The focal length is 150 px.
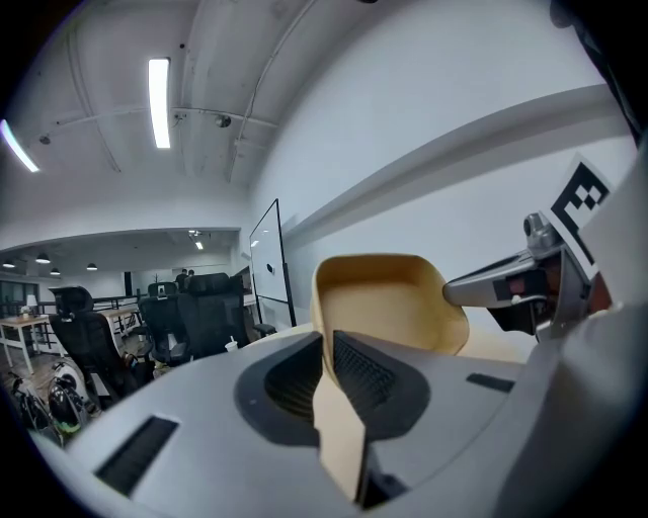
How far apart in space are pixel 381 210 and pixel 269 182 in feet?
5.639

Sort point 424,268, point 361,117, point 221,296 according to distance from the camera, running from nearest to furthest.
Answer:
point 424,268, point 361,117, point 221,296

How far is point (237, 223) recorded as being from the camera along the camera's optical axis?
2.838 meters

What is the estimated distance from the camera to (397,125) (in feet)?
1.867

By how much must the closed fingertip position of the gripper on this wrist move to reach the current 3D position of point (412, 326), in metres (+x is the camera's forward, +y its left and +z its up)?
(0.041, -0.094, -0.026)

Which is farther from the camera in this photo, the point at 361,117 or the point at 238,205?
the point at 238,205

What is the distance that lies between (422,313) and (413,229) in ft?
2.277

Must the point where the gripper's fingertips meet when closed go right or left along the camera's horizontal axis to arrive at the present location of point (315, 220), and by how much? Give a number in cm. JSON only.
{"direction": "left", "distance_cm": 8.2}

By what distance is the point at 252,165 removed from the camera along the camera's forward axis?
248.1cm

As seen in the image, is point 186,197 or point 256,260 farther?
point 186,197

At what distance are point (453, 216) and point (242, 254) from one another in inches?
127.96

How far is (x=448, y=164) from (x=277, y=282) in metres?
1.443

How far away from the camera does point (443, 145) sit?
47.2 cm

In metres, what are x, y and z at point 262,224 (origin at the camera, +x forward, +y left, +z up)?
(1.638, 0.692, 0.381)

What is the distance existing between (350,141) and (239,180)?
117.25 inches

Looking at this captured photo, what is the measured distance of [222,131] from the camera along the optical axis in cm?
167.1

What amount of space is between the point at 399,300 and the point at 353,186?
0.806 meters

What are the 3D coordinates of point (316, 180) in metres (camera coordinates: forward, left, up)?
(1.108, 0.057, 0.600)

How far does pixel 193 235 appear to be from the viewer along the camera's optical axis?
3837mm

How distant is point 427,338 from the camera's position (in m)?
0.145

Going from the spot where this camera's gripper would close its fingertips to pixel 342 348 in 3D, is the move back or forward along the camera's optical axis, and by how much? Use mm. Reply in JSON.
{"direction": "back", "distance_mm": 25}

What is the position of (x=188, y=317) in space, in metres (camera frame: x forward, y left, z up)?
(0.871, 1.005, -0.446)

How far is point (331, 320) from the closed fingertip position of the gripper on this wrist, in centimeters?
3.9

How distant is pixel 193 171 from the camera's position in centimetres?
221.4

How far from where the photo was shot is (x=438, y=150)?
50.9cm

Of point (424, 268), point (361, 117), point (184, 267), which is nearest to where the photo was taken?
point (424, 268)
